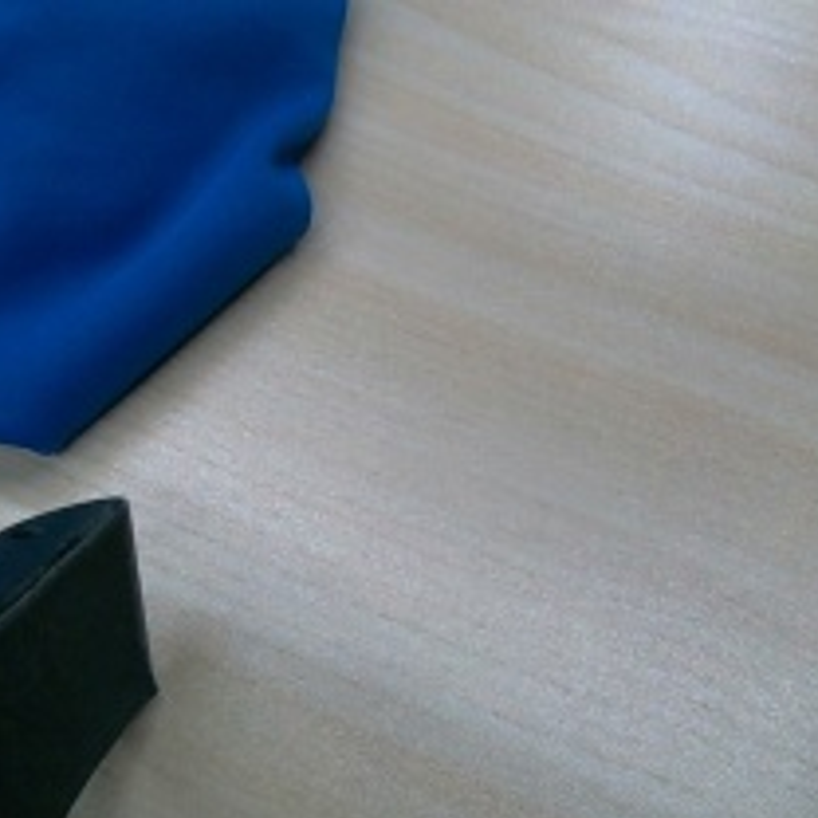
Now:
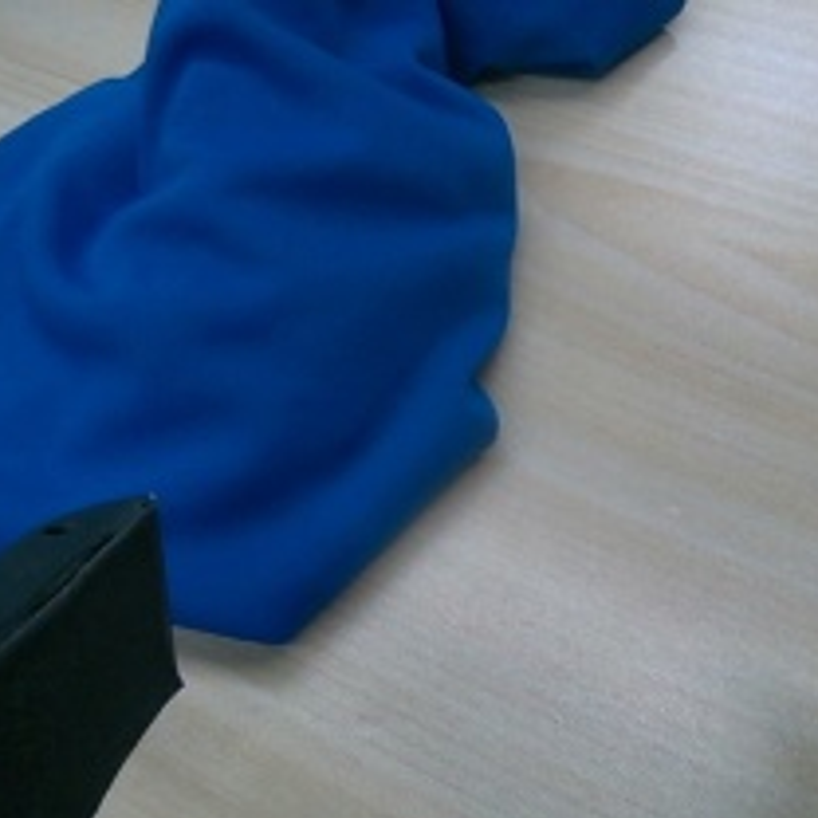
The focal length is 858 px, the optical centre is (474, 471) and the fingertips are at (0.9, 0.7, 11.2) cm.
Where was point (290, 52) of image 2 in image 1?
out of view
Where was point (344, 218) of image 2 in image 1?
out of view
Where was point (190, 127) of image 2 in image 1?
out of view
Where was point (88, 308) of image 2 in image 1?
out of view
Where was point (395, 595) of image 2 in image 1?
[187, 401]
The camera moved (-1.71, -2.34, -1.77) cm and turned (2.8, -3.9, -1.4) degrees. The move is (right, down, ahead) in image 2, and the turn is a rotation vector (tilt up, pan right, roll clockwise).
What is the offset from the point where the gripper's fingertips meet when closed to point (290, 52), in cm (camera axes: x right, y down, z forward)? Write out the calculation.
In image 1: out of view, so can't triangulate
Estimated depth ~ 13.7 cm
Right of the camera = (x - centre x) * depth / focal length = (290 - 474) * 13.7 / 858 = -2.9 cm
Down from the camera = (y - centre y) * depth / focal length = (52 - 471) * 13.7 / 858 = -6.7 cm
From the fingertips = (right, down, depth) - fingertips = (-2.9, -6.7, 13.7) - (0.9, 0.7, 11.2) = (-3.8, -7.4, 2.5) cm
Is that point where the fingertips would close? no
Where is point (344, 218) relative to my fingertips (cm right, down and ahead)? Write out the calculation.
In image 1: out of view, so can't triangulate
Estimated depth ~ 13.4 cm
Right of the camera = (x - centre x) * depth / focal length = (344 - 474) * 13.4 / 858 = -2.0 cm
Down from the camera = (y - centre y) * depth / focal length = (218 - 471) * 13.4 / 858 = -4.0 cm
From the fingertips = (right, down, depth) - fingertips = (-2.0, -4.0, 13.4) - (0.9, 0.7, 11.2) = (-2.9, -4.7, 2.2) cm
Is that point where the fingertips would close? no
